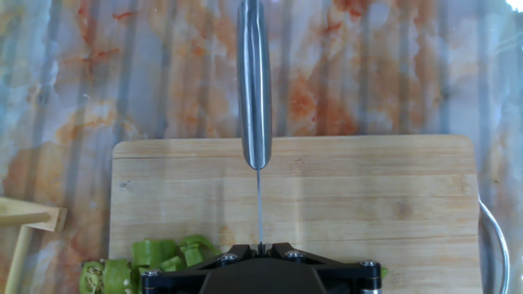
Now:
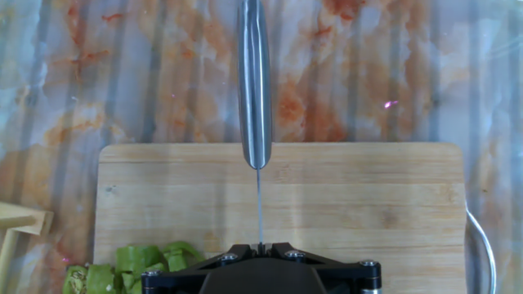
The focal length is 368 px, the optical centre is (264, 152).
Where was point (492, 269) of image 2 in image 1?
[505, 259]
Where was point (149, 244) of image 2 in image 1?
[164, 238]
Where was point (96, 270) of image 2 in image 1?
[112, 265]
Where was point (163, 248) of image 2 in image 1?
[180, 242]
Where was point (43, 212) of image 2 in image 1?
[57, 209]
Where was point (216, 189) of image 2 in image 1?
[230, 183]
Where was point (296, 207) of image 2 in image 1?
[309, 200]
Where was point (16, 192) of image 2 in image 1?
[29, 189]
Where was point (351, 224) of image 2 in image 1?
[365, 216]
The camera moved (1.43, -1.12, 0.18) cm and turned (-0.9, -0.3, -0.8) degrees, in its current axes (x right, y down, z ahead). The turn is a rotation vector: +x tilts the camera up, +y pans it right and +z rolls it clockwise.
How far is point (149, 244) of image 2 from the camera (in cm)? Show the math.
Same point in image 1: (164, 238)
Lens distortion: small
Corrected for the turn = (164, 238) rotated by (0.9, 0.3, 0.8) degrees = (165, 230)
Disparity in x = 165 − 149 = 16 px
Pixels from centre = 165 − 264 = -99 px
Depth = (focal length × move right − pixels from centre × move ahead) / disparity = (368 × 1.43 − (-99) × 0.18) / 16 = (526.24 − (-17.82)) / 16 = 544.06 / 16 = 34.0 cm
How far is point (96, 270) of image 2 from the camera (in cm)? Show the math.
Same point in image 1: (112, 265)
Lens distortion: small
Corrected for the turn = (112, 265) rotated by (0.9, 0.3, 0.8) degrees = (113, 256)
Disparity in x = 113 − 96 = 17 px
Pixels from centre = 113 − 264 = -151 px
Depth = (focal length × move right − pixels from centre × move ahead) / disparity = (368 × 1.43 − (-151) × 0.18) / 17 = (526.24 − (-27.18)) / 17 = 553.42 / 17 = 32.6 cm
